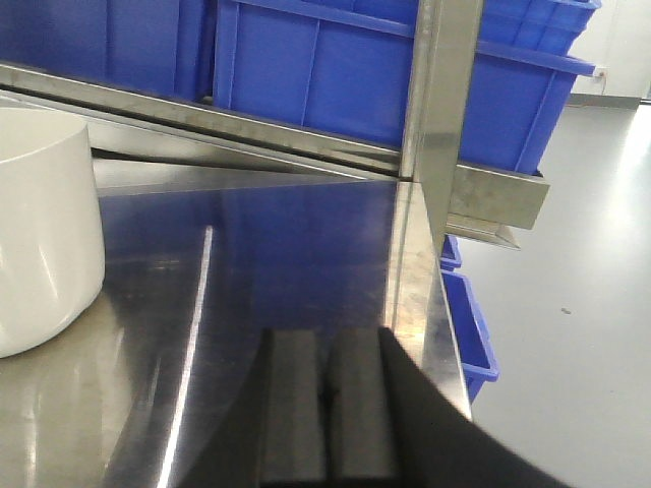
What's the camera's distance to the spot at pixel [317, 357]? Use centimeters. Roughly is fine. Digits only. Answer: 10
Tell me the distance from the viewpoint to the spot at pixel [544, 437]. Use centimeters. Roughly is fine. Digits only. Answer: 126
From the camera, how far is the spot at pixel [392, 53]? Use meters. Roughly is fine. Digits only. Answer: 0.59
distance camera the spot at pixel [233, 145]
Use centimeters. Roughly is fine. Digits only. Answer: 63
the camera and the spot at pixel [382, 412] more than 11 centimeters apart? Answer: no
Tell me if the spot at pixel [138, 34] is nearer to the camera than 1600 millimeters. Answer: yes
